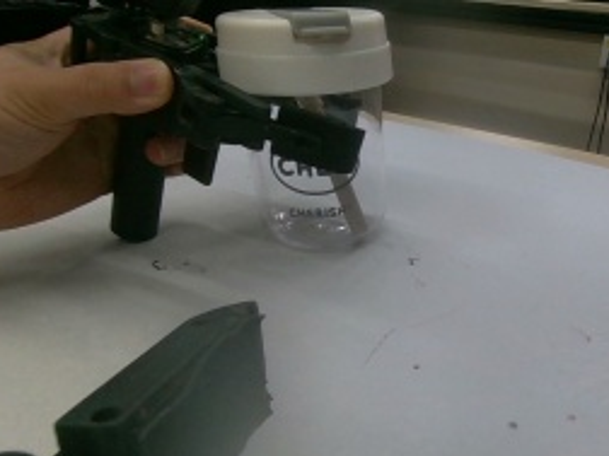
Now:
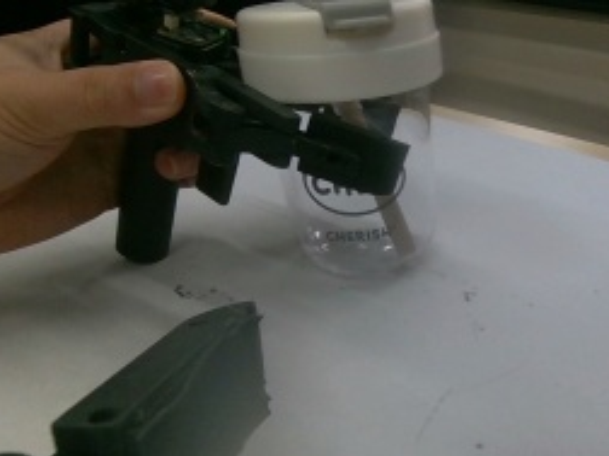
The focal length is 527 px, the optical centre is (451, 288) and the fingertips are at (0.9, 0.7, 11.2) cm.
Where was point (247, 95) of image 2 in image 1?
[225, 89]
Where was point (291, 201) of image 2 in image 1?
[258, 189]
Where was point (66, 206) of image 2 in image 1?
[68, 188]
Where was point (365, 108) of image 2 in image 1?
[325, 104]
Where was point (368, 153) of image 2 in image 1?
[329, 137]
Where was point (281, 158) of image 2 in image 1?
[256, 141]
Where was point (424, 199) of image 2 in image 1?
[375, 186]
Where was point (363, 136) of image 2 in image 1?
[325, 123]
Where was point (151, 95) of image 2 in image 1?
[143, 86]
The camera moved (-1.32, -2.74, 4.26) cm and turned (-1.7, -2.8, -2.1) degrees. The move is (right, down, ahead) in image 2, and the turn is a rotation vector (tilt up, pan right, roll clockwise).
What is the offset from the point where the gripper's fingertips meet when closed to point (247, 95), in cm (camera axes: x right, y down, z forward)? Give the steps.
Same point in image 1: (225, 89)
Lens distortion: small
Without the rotation = (225, 89) rotated by (1.7, 2.8, 2.1) degrees = (260, 67)
Disparity in y = 67 - 95 = -28 px
Pixels from centre = 67 - 288 = -221 px
Depth = (focal length × move down - pixels from centre × move ahead) / disparity = (527 × (-2.74) - (-221) × 4.26) / (-28) = (-1443.98 - (-941.46)) / (-28) = -502.52 / (-28) = 17.9 cm
Right of the camera = (x - centre x) × depth / focal length = (247 - 451) × 17.9 / 527 = -6.9 cm
Down from the camera = (y - centre y) × depth / focal length = (95 - 288) × 17.9 / 527 = -6.6 cm
From the fingertips = (right, down, depth) - fingertips = (-6.9, -6.6, 17.9) - (0.9, 0.7, 11.2) = (-7.8, -7.3, 6.7) cm
Between the fingers? no
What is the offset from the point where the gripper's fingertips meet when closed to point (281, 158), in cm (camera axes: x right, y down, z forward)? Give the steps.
Same point in image 1: (256, 141)
Lens distortion: small
Without the rotation = (256, 141) rotated by (1.7, 2.8, 2.1) degrees = (289, 120)
Disparity in y = 120 - 158 = -38 px
Pixels from centre = 120 - 288 = -168 px
Depth = (focal length × move down - pixels from centre × move ahead) / disparity = (527 × (-2.74) - (-168) × 4.26) / (-38) = (-1443.98 - (-715.68)) / (-38) = -728.3 / (-38) = 19.2 cm
Right of the camera = (x - centre x) × depth / focal length = (281 - 451) × 19.2 / 527 = -6.2 cm
Down from the camera = (y - centre y) × depth / focal length = (158 - 288) × 19.2 / 527 = -4.7 cm
From the fingertips = (right, down, depth) - fingertips = (-6.2, -4.7, 19.2) - (0.9, 0.7, 11.2) = (-7.1, -5.4, 8.0) cm
Between the fingers? no
